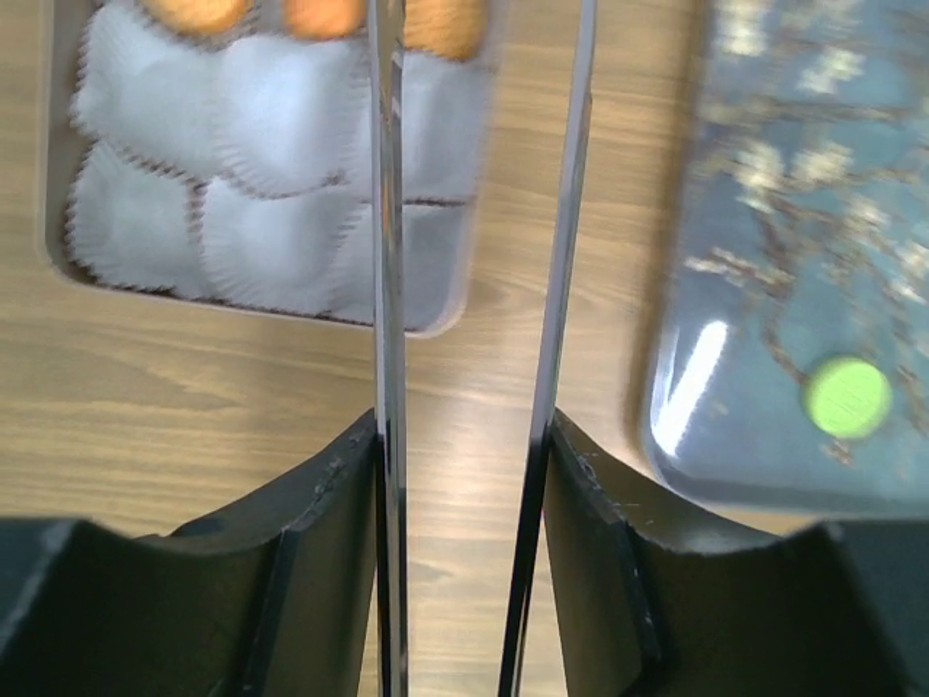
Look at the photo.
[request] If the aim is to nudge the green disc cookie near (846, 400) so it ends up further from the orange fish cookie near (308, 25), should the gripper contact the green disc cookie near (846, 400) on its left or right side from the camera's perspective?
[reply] Left.
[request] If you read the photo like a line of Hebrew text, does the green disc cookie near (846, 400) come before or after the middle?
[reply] Before.
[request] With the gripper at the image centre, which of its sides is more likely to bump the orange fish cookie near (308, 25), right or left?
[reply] Left.
